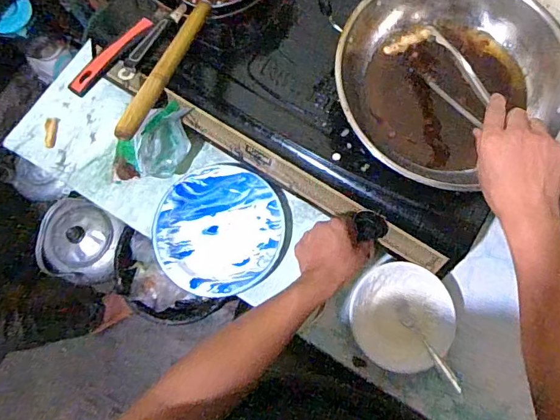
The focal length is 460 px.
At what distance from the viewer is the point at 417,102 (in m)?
0.654

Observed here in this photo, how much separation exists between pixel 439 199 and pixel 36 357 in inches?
48.58

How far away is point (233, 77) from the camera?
716mm

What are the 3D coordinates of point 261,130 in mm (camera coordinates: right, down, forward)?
(-28, -123, 699)

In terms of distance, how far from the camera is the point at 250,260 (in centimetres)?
78.1

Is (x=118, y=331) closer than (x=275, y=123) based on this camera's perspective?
No

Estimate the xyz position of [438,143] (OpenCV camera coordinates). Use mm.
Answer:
(228, -95, 638)

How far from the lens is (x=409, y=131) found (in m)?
0.641

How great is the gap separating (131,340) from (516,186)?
1.284 metres

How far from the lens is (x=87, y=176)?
0.833 m

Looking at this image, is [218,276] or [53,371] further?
[53,371]

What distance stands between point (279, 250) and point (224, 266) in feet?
0.331

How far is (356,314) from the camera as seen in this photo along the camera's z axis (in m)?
0.717

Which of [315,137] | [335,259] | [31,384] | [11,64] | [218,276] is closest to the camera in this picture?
[335,259]

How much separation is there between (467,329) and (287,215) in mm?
349

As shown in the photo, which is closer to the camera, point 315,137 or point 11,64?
point 315,137

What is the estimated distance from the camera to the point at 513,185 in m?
0.449

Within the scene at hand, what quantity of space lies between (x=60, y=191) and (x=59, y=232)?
162 mm

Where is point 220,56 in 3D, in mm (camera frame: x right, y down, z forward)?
(-95, -248, 725)

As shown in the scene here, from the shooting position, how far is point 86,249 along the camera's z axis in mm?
1408

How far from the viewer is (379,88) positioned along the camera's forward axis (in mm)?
646

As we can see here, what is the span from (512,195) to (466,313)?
361 mm

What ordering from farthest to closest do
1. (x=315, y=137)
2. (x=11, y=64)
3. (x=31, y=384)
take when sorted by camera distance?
(x=11, y=64) > (x=31, y=384) > (x=315, y=137)
